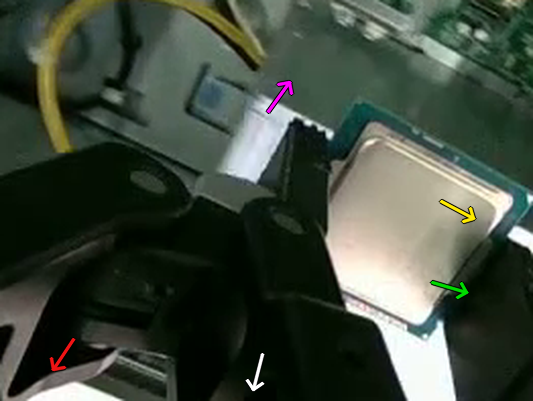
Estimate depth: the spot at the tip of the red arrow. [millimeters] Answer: 102 mm
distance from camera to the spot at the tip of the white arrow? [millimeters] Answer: 91 mm
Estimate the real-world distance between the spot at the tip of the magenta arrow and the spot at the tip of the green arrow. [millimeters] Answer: 102 mm
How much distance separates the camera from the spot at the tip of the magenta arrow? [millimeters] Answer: 236 mm
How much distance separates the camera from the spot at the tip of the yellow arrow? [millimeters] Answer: 148 mm
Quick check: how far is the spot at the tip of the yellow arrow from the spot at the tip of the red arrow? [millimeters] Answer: 81 mm
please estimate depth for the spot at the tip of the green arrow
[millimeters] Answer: 154 mm
